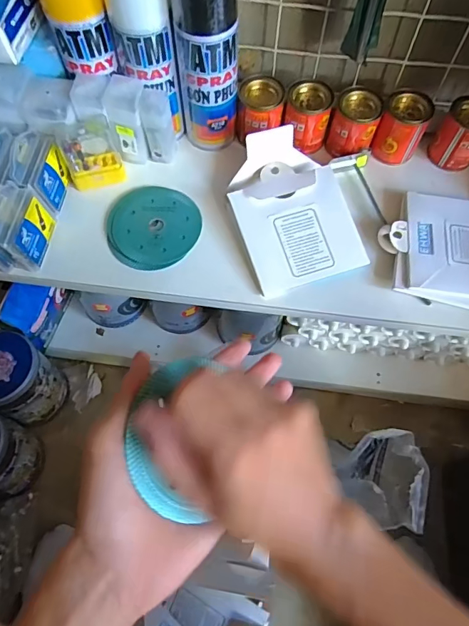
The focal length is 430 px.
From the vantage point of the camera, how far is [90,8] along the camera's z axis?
1.386ft

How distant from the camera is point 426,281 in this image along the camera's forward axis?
46.2 centimetres

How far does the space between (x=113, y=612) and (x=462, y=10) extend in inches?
24.19

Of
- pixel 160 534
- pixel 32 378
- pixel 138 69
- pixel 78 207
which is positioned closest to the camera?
pixel 160 534

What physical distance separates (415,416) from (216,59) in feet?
2.06

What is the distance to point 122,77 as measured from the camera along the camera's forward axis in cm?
47.8

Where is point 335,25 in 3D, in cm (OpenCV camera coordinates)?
(11.8, -33.6, 50.1)

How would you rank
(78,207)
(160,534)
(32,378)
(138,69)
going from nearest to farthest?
(160,534) → (138,69) → (78,207) → (32,378)

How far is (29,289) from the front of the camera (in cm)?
65.7

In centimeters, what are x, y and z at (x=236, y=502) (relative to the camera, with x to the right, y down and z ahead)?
(0.1, 9.9, 22.5)

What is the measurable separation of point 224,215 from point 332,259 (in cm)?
14.0

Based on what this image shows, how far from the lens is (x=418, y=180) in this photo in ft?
1.76

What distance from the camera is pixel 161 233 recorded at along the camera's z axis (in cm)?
50.0

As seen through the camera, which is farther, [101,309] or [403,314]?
[101,309]

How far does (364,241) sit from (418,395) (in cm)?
37.5

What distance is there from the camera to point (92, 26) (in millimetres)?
432

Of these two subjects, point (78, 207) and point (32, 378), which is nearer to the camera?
point (78, 207)

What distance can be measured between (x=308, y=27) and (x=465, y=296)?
1.193 feet

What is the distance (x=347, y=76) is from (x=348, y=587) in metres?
0.57

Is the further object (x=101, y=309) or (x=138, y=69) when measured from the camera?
(x=101, y=309)

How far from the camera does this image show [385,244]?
0.49m

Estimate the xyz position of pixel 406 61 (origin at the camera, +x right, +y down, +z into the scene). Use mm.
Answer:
(206, -301, 513)

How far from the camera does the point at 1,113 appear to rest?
0.49 metres
